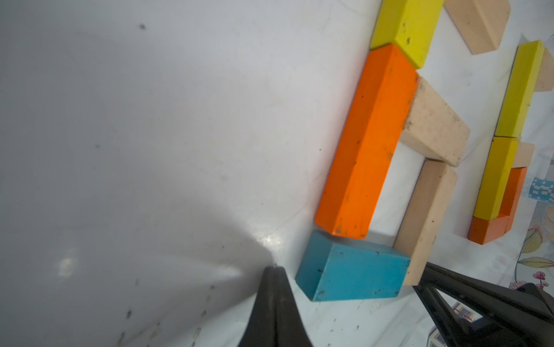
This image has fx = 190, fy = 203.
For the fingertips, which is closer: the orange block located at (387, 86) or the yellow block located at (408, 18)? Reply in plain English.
Go with the orange block.
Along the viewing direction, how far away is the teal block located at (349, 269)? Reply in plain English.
It's 10.3 cm away.
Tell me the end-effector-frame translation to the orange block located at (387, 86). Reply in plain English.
The gripper should go 5.3 cm to the right, 7.9 cm up and 3.5 cm forward.
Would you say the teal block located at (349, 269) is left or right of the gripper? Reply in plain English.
Right for the teal block located at (349, 269).
